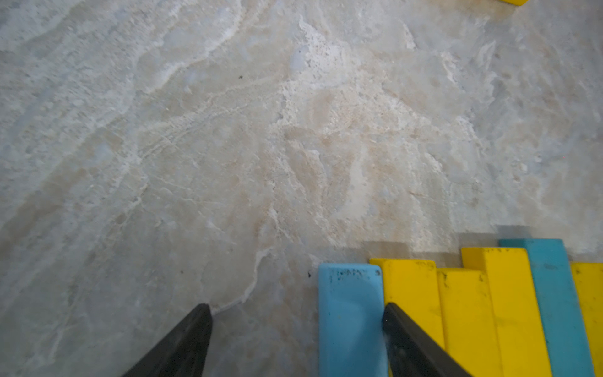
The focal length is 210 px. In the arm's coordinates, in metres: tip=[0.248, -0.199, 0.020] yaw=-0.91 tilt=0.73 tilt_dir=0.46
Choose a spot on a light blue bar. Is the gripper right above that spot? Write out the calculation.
Light blue bar: pixel (350, 319)
Spot straight below the gripper: (293, 304)
Offset right in the image ≈ 0.025 m
Offset up in the image ≈ -0.004 m
Image right, in the arm's axes = (cos(yaw), sin(yaw)) = (cos(-0.91), sin(-0.91)) = (0.614, -0.790)
Image up, in the arm's axes = (-sin(yaw), cos(yaw)) = (0.790, 0.614)
Move = offset right × image right + offset up × image up = 0.025 × (0.614, -0.790) + (-0.004) × (0.790, 0.614) = (0.012, -0.022) m
New position = tip + move = (0.248, -0.199) + (0.012, -0.022) = (0.260, -0.221) m
Length of the move = √(0.012² + (-0.022)²) = 0.025 m
Lined up (within 0.02 m)? 0.025 ≥ 0.02, so no
